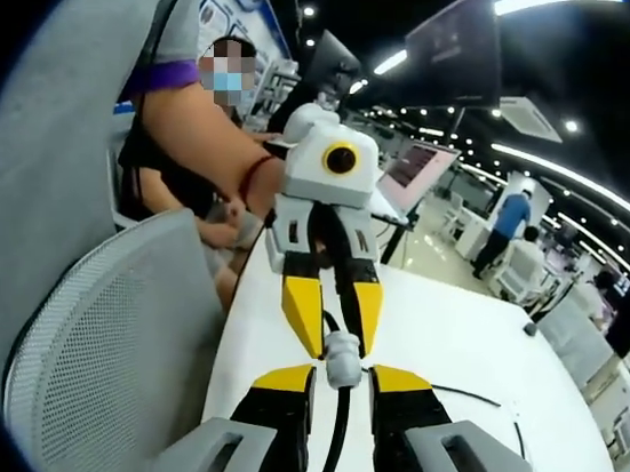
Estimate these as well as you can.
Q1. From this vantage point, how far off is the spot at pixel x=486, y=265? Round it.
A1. About 300 centimeters

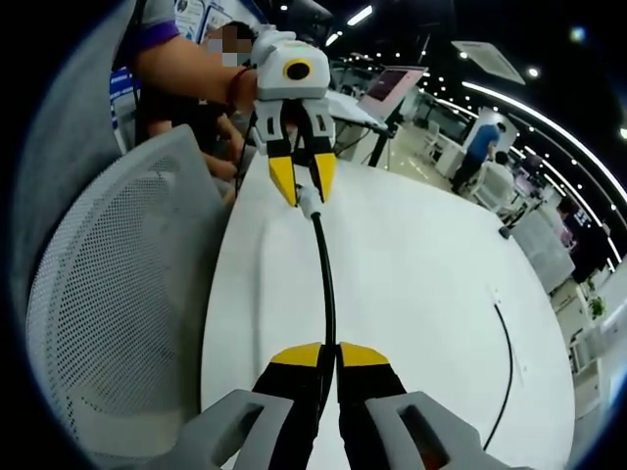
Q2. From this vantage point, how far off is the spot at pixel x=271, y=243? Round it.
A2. About 32 centimeters

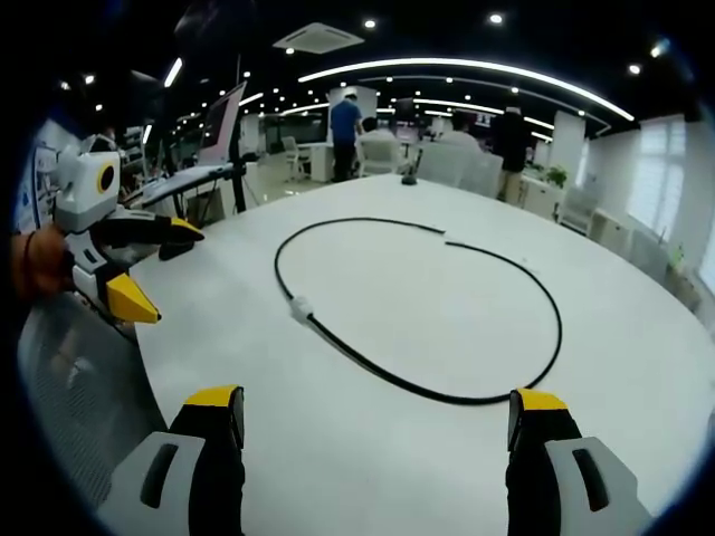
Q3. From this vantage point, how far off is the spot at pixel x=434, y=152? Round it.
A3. About 116 centimeters

